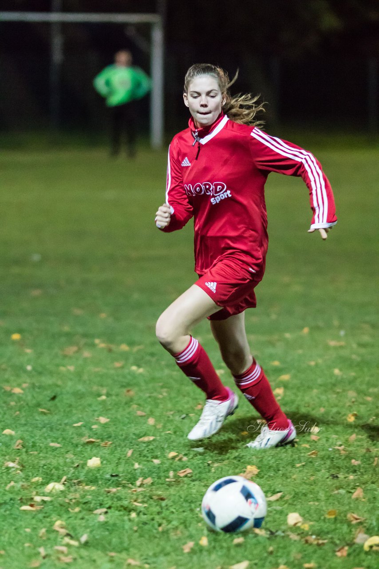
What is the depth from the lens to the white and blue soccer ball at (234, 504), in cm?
732.8
